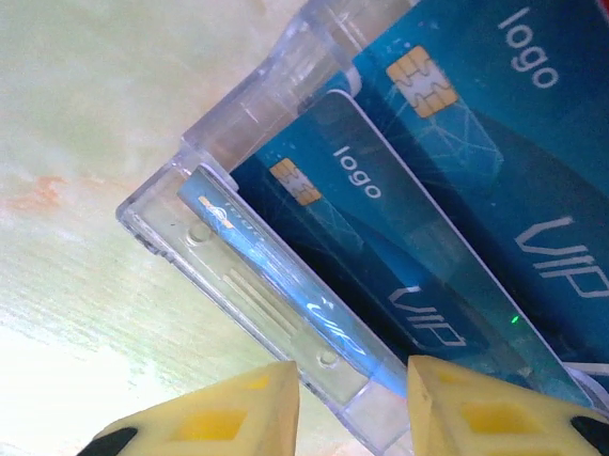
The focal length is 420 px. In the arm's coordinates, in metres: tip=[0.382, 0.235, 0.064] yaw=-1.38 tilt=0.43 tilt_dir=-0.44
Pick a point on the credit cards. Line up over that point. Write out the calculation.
Credit cards: pixel (481, 160)
Spot straight below the gripper: (312, 308)
Offset right in the image: about 0.019 m
Offset up in the image: about 0.047 m
Image right, in the arm's axes = (cos(yaw), sin(yaw)) = (cos(-1.38), sin(-1.38)) = (0.190, -0.982)
Image up, in the arm's axes = (-sin(yaw), cos(yaw)) = (0.982, 0.190)
Move = offset right * image right + offset up * image up = 0.019 * (0.190, -0.982) + 0.047 * (0.982, 0.190) = (0.050, -0.010) m
Target = tip + move = (0.382, 0.235) + (0.050, -0.010) = (0.432, 0.225) m
Length of the move = sqrt(0.050^2 + (-0.010)^2) = 0.051 m
Lined up to begin with (within 0.02 m)? 0.051 >= 0.02, so no
